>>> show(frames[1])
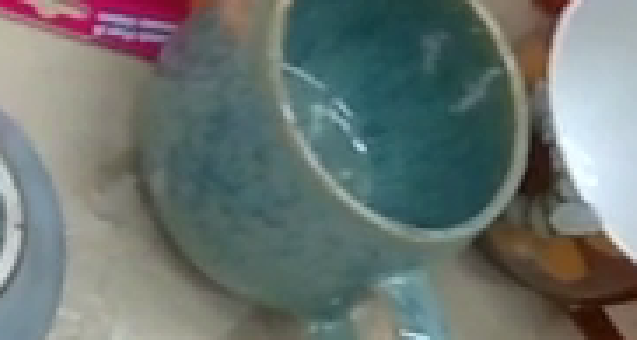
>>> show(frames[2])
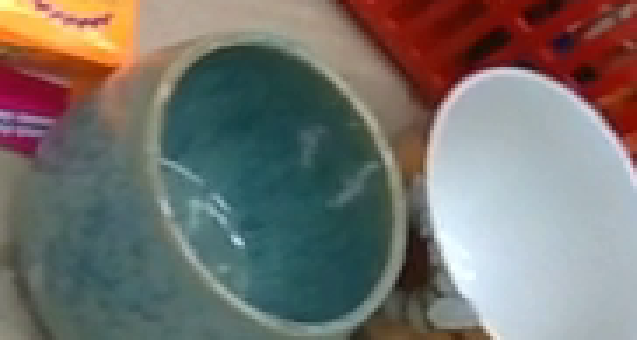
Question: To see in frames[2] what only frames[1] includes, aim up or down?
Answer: down

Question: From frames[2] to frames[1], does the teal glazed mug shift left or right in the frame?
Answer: right

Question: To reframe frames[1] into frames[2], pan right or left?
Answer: right

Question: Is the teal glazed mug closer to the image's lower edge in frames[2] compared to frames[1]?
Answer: yes

